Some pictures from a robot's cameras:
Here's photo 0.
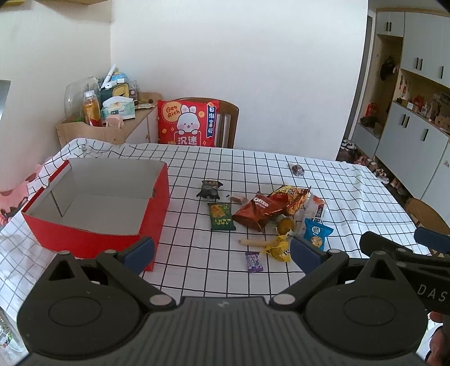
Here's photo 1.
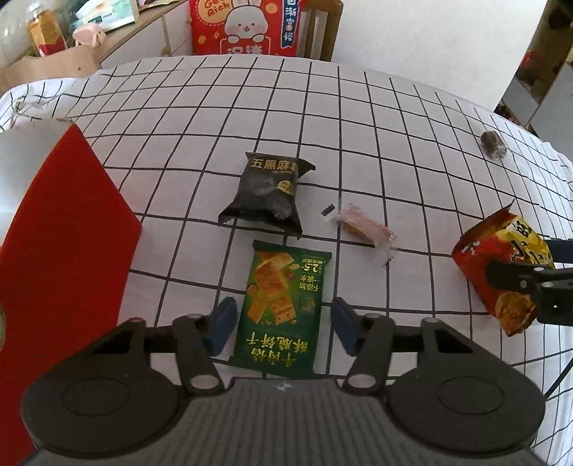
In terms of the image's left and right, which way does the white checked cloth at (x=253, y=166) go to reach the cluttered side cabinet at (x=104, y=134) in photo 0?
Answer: left
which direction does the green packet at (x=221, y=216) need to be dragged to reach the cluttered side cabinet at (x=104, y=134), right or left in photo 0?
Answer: left
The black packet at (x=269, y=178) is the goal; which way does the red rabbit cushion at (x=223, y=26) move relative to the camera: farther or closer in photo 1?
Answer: closer
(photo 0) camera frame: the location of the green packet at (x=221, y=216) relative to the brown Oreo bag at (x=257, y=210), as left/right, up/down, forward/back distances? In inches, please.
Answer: 3.0 in left / 0.6 in down / 1.0 in forward
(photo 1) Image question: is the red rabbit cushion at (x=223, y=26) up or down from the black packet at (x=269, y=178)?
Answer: up
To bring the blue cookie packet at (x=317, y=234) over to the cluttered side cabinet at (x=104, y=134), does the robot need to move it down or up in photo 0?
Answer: up
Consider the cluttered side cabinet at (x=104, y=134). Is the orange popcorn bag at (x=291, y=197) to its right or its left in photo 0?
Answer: right
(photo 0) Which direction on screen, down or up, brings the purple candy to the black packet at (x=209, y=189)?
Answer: up
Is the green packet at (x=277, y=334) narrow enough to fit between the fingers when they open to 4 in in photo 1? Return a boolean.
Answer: true
